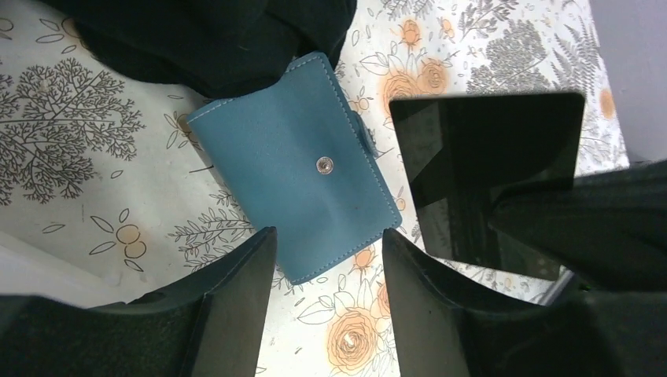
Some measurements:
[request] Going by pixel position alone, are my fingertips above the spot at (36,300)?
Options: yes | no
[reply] yes
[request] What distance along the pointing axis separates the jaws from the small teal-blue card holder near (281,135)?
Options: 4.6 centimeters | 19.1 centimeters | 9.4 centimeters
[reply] 4.6 centimeters
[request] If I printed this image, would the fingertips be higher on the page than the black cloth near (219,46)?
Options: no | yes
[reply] no
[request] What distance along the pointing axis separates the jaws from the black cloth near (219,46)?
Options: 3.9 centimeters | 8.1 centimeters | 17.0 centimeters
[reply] 3.9 centimeters
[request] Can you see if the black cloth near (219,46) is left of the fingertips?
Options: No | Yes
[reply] Yes
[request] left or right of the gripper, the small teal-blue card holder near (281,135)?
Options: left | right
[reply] left
